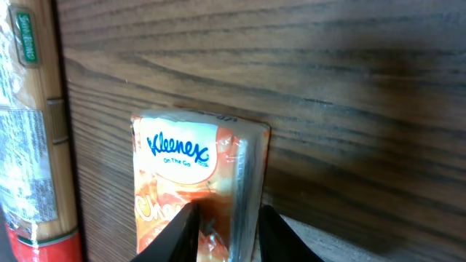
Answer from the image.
required vertical fingertip shift to the packet near (x=199, y=149), wrist frame (mm; count down as positive)	-28
estimated depth of the packet near (x=199, y=149) (mm)	89
L/R of the packet near (x=199, y=149) w.r.t. gripper	left
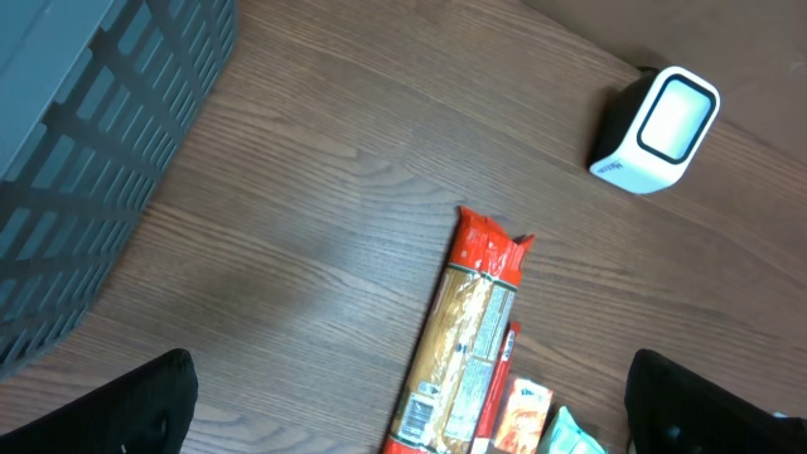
required vertical fingertip shift to the pasta pack near (x=447, y=385), wrist frame (mm; use signs: + is down)	+249
estimated depth of the pasta pack near (x=447, y=385) (mm)	409
L/R of the pasta pack near (x=447, y=385) w.r.t. gripper	right
